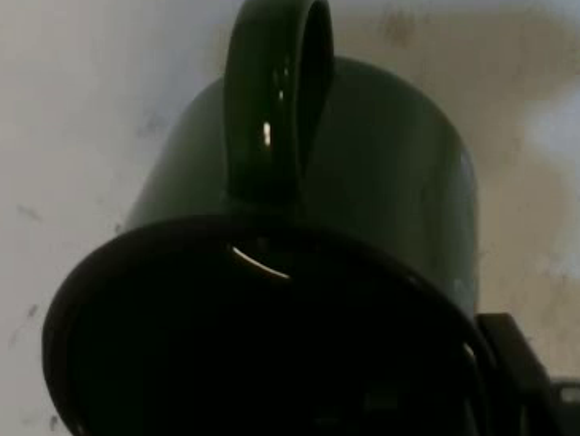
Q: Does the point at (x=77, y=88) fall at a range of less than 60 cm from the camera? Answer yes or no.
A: yes
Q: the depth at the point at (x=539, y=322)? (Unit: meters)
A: Around 0.263 m.
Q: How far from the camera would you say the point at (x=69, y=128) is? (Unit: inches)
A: 11.2 in.
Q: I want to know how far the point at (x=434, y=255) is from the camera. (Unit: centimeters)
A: Estimated at 16.0 cm.
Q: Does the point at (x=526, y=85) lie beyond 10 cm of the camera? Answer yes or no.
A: yes
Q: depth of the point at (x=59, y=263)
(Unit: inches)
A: About 11.5 in.
